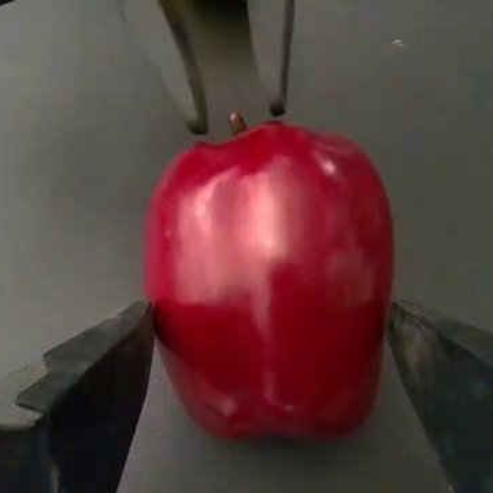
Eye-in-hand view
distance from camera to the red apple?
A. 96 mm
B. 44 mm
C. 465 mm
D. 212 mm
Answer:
A
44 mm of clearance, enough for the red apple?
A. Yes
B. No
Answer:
B
